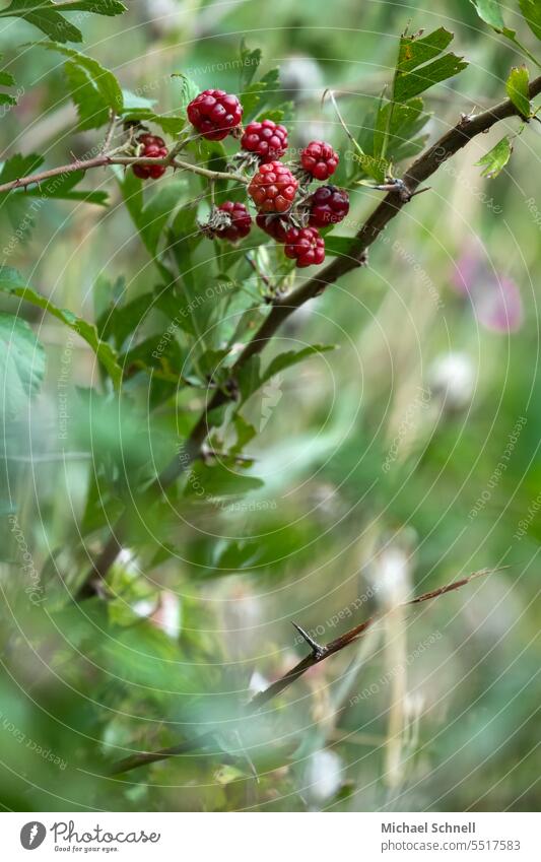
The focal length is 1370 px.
**how wide the cluster of unripe blackberry at (266, 181) is (cm)?**
4.5

**So how far away from us is the curved branch at (291, 675) in this picture (cm)?**
33.4

**What is the longest measurement of the curved branch at (291, 675) (cm)?**
11.1

**Tell me how far it is between the green leaf at (66, 190) and the cluster of unripe blackberry at (266, 181). Answer in cm.**
7.1

**What does the red blackberry at (214, 114) measure across (cm)?**
1.3

